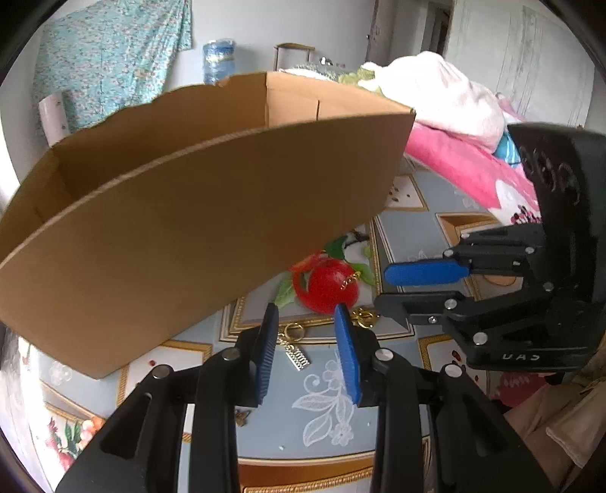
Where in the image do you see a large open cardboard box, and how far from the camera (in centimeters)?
[182, 228], 8.5 centimeters

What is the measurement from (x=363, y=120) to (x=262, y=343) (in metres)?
0.122

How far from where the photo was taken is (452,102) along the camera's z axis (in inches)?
14.65

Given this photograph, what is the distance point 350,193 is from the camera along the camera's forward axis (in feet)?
0.520

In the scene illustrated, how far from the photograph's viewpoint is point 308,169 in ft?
0.369

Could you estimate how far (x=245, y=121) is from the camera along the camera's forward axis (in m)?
0.275

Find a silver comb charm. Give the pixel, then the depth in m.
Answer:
(296,353), 0.135 m

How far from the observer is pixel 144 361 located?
0.383 ft

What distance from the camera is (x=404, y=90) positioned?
1.315ft

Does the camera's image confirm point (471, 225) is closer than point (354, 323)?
No

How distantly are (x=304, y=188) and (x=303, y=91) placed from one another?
0.180 m

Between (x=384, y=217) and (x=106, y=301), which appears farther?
(x=384, y=217)

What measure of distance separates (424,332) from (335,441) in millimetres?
98

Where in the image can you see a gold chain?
[349, 281]

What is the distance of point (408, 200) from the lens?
9.59 inches

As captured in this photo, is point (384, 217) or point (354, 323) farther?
point (384, 217)

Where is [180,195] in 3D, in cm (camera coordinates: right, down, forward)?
(-4.5, -2.2, 7.5)

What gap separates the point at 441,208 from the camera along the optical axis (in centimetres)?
23.7

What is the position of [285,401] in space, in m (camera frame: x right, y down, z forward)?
(-0.010, 0.084, 0.115)

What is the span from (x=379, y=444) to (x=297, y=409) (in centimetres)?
8.2
